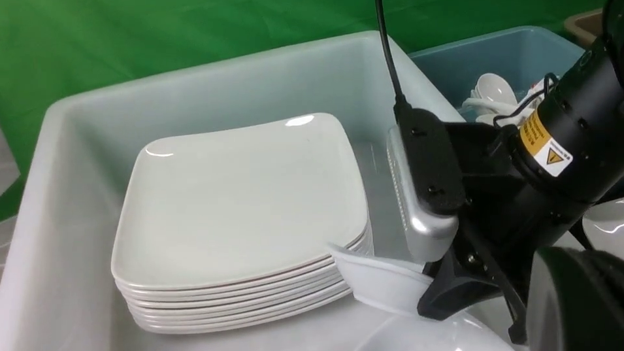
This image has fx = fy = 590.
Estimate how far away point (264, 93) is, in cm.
72.9
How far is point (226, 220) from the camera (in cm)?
58.4
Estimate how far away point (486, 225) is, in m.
0.350
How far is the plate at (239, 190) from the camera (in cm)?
58.3
